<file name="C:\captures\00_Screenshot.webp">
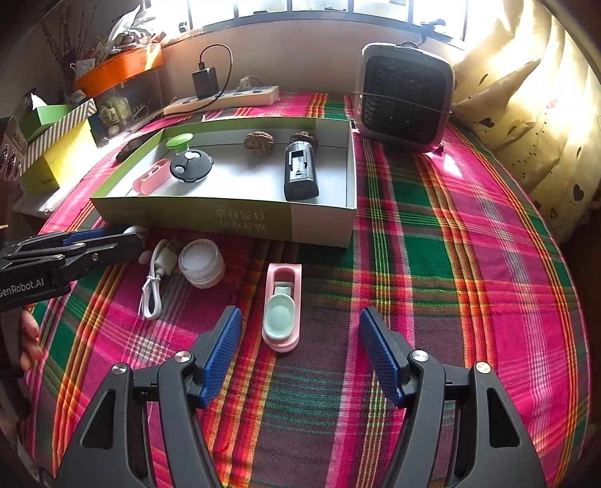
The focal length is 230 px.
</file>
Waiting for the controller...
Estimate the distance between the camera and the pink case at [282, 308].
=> 106 mm.
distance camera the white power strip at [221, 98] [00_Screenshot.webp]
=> 365 mm.
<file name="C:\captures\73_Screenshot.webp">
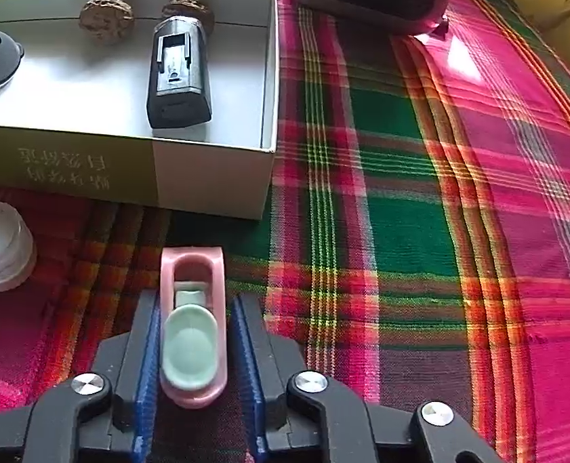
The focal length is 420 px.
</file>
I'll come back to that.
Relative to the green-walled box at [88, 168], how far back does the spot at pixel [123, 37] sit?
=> 73 mm.
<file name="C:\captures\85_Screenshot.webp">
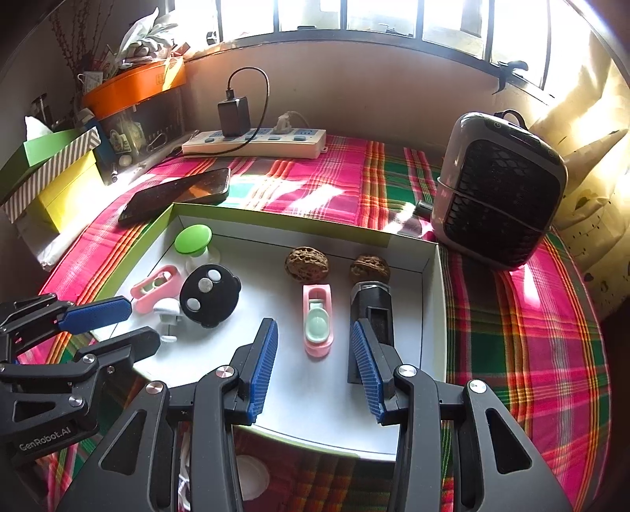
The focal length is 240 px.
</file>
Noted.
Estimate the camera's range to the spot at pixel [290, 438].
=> 112 mm.
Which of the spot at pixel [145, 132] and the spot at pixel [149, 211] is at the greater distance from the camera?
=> The spot at pixel [145, 132].
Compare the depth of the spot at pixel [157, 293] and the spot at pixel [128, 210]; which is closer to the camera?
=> The spot at pixel [157, 293].
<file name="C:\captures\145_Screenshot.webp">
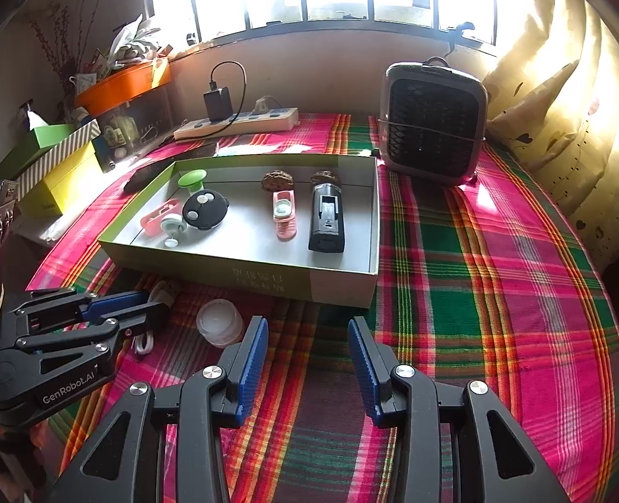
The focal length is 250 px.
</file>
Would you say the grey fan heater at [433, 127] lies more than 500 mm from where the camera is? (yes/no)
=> No.
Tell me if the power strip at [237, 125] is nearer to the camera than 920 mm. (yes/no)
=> Yes.
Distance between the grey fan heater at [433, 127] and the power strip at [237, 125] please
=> 341 mm.
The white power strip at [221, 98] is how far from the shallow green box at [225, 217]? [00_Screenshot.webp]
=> 370 mm.
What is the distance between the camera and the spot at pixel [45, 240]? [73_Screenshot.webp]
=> 133 mm.
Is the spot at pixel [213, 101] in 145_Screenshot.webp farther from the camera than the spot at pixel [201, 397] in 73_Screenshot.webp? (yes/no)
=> Yes.
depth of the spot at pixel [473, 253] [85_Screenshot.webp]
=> 191 mm.
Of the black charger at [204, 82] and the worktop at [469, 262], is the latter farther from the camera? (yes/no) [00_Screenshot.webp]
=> No.
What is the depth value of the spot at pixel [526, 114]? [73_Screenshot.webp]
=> 236 mm.
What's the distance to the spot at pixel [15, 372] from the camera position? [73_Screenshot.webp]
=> 105 mm.
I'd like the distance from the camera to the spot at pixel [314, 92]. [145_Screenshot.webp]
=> 491 mm.
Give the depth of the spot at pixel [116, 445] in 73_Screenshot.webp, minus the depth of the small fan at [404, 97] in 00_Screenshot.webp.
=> -132 mm.
